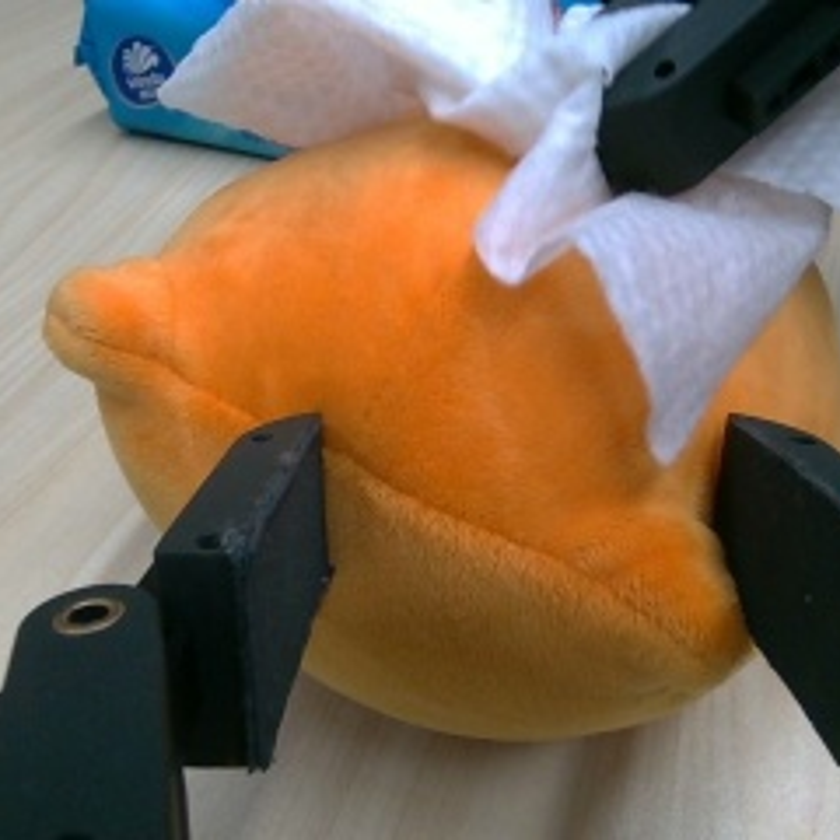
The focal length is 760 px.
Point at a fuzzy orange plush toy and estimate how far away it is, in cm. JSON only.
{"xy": [530, 621], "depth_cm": 8.5}
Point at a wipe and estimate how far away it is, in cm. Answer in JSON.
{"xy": [309, 68], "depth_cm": 11.7}
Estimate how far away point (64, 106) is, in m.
0.366
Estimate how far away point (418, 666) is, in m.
0.092
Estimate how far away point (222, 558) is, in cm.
6.4
